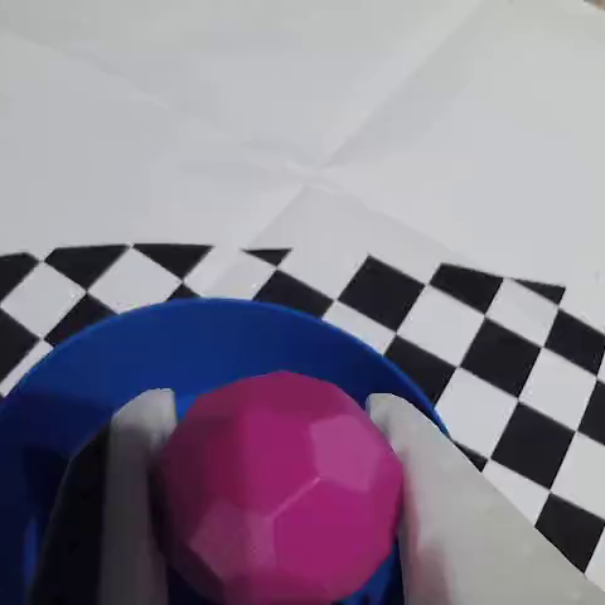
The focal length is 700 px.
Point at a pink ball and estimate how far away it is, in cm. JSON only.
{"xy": [280, 478], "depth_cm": 8.1}
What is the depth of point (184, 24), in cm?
28.0
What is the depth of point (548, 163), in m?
0.24
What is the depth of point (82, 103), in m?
0.24
